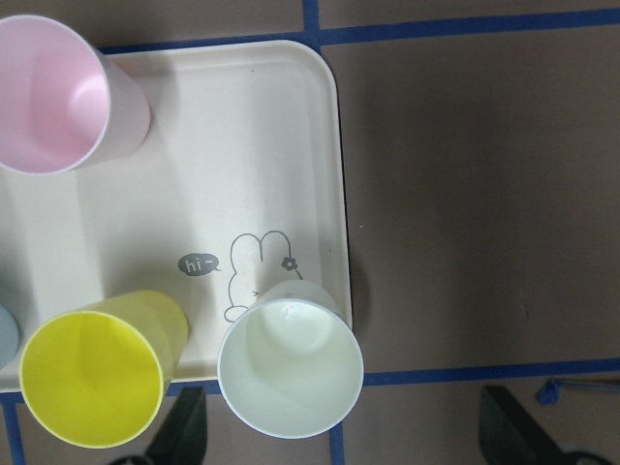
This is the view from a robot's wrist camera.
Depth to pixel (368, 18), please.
28.9 cm
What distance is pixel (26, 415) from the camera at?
32.9 cm
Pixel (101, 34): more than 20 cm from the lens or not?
yep
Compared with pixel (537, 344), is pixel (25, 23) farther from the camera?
nope
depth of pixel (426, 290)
31.5 cm
